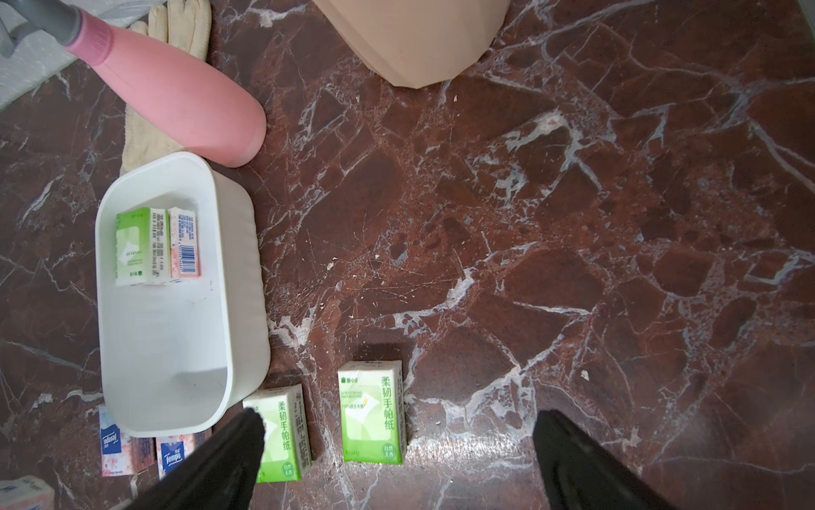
> Homework: given the wrist camera view, must the robot's hand move up or down to point directly at the pink spray bottle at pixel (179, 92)?
Up.
> In order to align with the barcode at pixel (185, 250), should the arm translate left or right?
Left.
> Figure out whether the pink spray bottle lies left or right of the hand.
Left.
